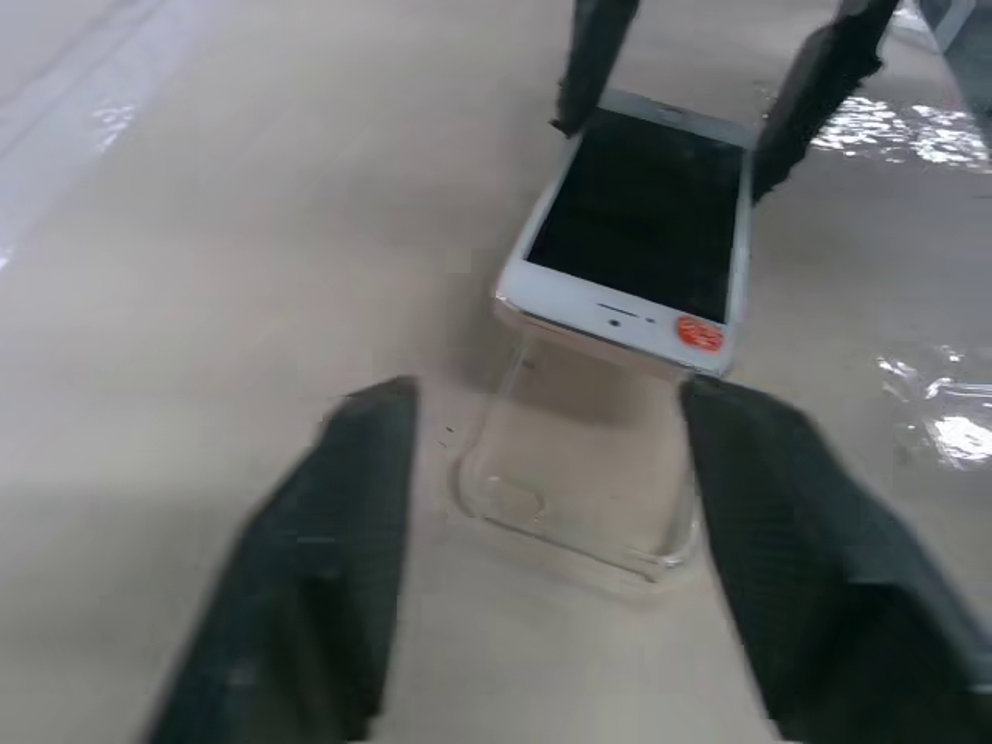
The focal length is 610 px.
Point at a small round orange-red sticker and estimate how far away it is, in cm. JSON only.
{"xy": [698, 334], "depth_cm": 14.3}
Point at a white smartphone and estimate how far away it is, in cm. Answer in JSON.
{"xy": [628, 262], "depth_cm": 15.6}
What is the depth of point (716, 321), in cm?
14.7
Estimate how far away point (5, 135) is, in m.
0.220
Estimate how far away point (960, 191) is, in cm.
23.2
